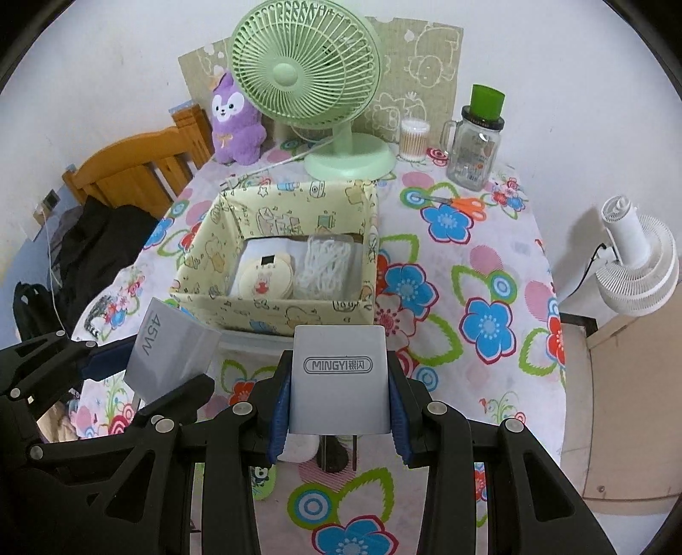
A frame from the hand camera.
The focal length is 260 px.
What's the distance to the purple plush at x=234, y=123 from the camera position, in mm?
It's about 412mm away.
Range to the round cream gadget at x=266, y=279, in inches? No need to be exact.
Maybe 12in.
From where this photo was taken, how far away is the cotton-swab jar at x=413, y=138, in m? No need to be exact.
0.40m.
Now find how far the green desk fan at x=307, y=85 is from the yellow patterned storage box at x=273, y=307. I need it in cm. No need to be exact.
Best guess: 26cm.
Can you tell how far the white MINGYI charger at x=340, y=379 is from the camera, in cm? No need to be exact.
It's 10cm away.
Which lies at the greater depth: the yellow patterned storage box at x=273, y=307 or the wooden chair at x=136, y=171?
The wooden chair is more distant.
